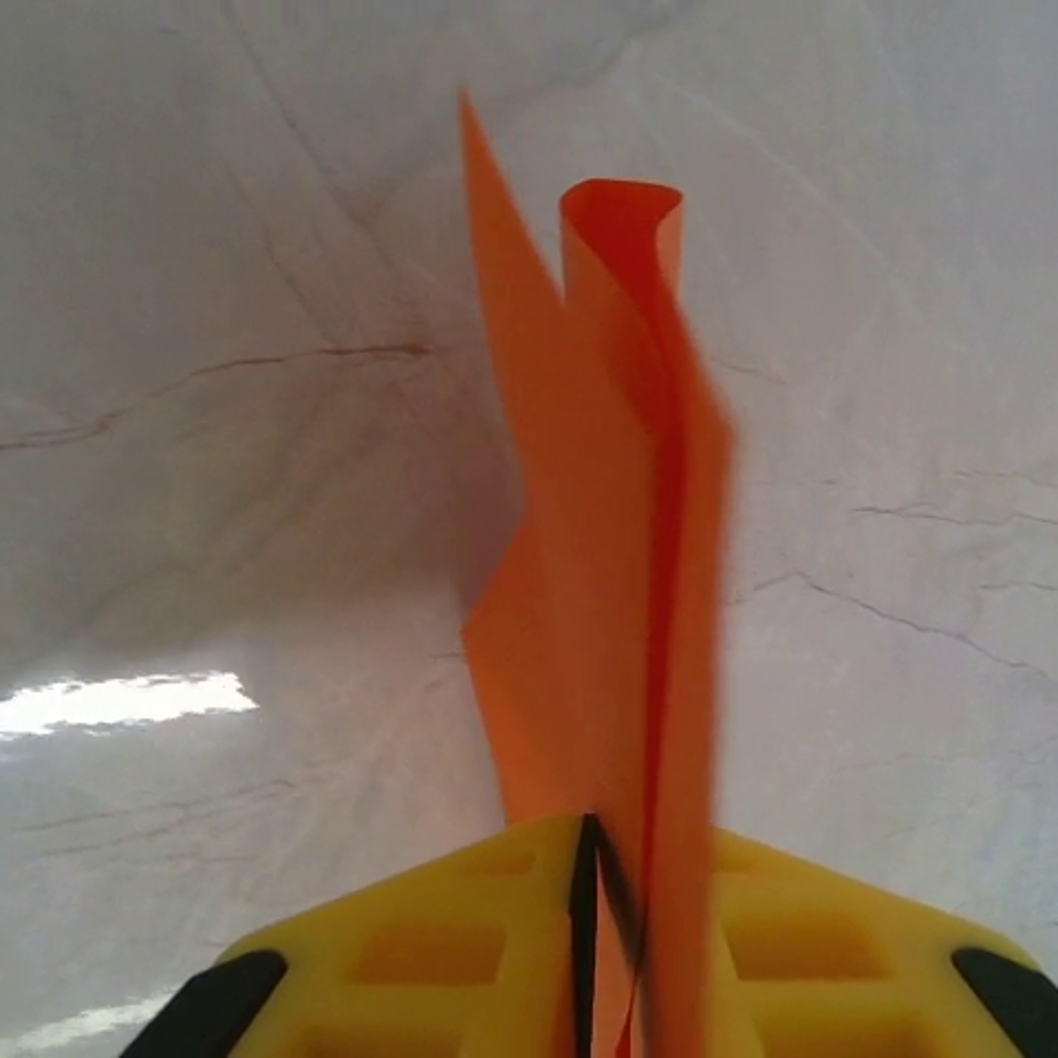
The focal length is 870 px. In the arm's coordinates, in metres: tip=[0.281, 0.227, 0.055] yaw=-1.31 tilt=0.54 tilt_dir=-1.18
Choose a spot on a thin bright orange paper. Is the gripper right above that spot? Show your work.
Thin bright orange paper: at (552, 644)
Where the gripper would land: (616, 858)
Error right in the image ≈ 0.009 m (measured in the arm's xy plane; from this camera angle, the point appears left of the landing spot)
Error up in the image ≈ 0.009 m
Image right, in the arm's axes = (cos(yaw), sin(yaw)) = (cos(-1.31), sin(-1.31)) = (0.258, -0.966)
Image up, in the arm's axes = (-sin(yaw), cos(yaw)) = (0.966, 0.258)
Move = error right × image right + error up × image up = 0.009 × (0.258, -0.966) + 0.009 × (0.966, 0.258) = (0.011, -0.006) m
Target = tip + move = (0.281, 0.227) + (0.011, -0.006) = (0.292, 0.221) m
Length of the move = √(0.011² + (-0.006)²) = 0.013 m
Lined up (within 0.02 m)? 0.013 < 0.02, so yes
